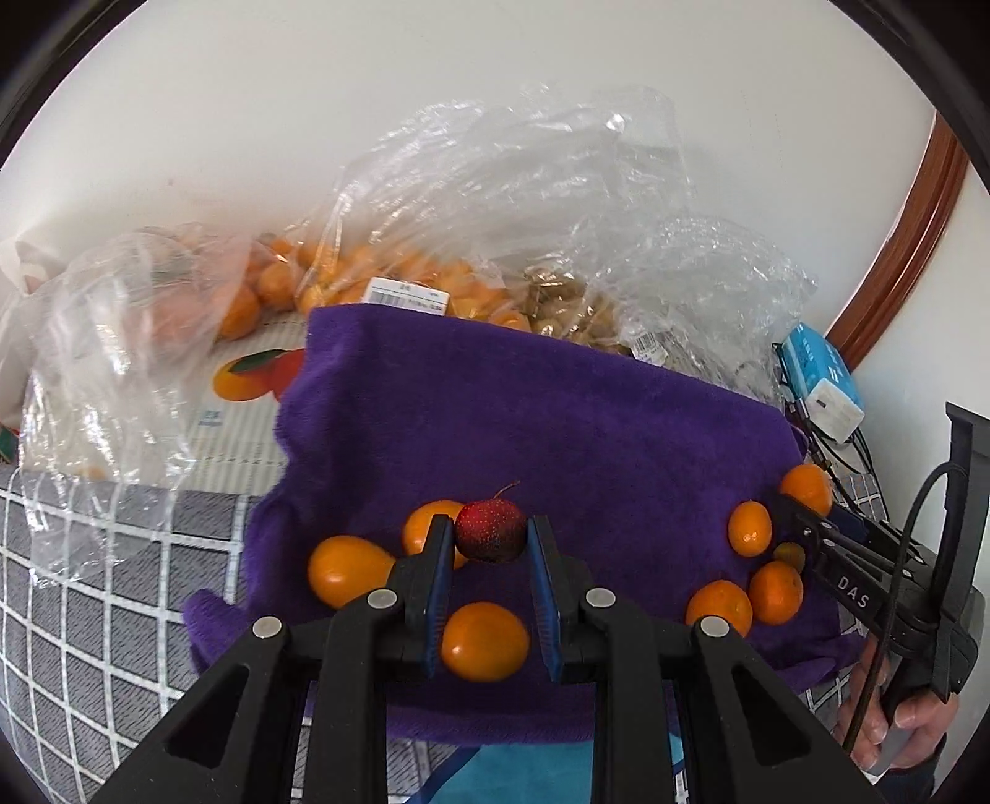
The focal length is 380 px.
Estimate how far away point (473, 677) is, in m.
0.124
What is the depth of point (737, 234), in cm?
23.6
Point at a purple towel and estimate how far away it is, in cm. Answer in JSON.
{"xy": [403, 411], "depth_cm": 20.5}
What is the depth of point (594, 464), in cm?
21.7
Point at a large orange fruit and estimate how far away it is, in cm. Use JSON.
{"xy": [486, 643], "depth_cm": 12.6}
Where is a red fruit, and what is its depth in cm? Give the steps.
Pixel: (489, 529)
Edges: (490, 499), (490, 561)
Apparent size = 561 − 499 = 62 px
Physical size ≈ 1.9 cm
Distance from the camera = focal length × physical size ÷ apparent size = 380 × 1.9 ÷ 62 = 11.6 cm
